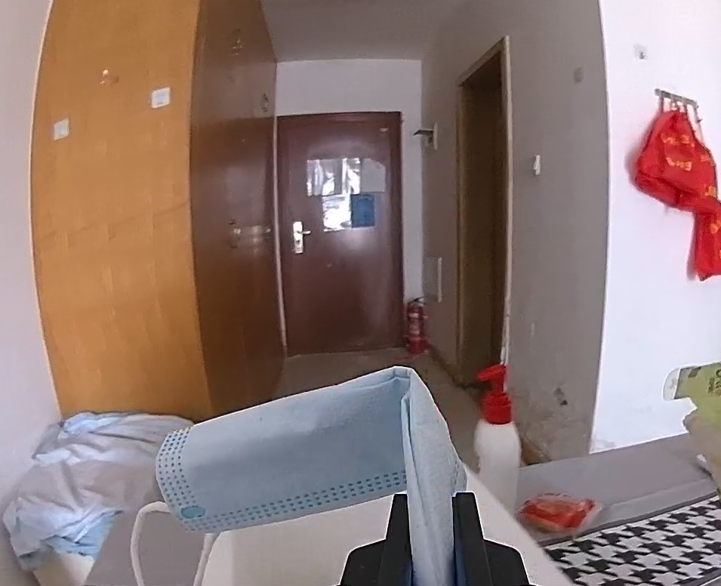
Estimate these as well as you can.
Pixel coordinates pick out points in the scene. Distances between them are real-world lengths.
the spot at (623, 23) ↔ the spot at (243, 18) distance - 5.4 feet
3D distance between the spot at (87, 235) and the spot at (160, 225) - 0.9 feet
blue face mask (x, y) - (308, 459)
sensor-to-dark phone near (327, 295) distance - no dark phone visible
